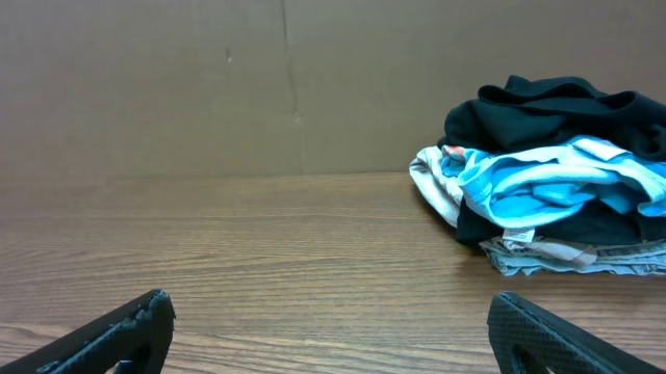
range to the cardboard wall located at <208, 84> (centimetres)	58.2
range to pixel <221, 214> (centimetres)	53.0
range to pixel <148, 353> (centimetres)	8.3
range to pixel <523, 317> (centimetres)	7.8
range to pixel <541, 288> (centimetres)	34.5
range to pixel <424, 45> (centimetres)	52.4
